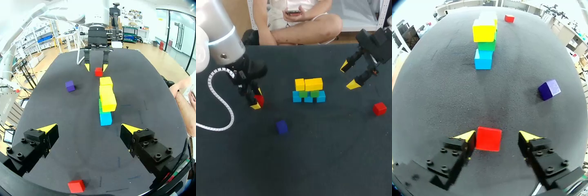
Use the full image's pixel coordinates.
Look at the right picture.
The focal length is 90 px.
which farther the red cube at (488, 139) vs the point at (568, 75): point at (568, 75)
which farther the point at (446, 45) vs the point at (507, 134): point at (446, 45)
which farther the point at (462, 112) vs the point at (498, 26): point at (498, 26)
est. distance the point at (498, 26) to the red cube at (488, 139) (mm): 338
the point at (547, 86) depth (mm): 128
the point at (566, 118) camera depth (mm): 137
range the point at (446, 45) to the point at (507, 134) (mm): 272
